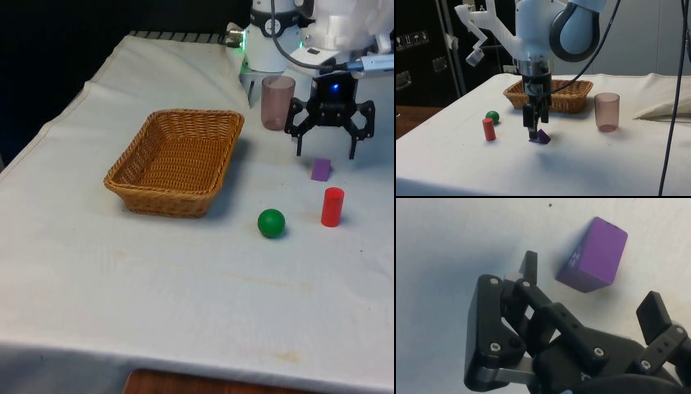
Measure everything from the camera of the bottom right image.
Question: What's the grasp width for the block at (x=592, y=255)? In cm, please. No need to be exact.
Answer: 3 centimeters

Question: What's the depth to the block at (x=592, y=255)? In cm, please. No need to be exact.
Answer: 24 centimeters

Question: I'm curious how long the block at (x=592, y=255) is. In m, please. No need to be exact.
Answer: 0.06 meters

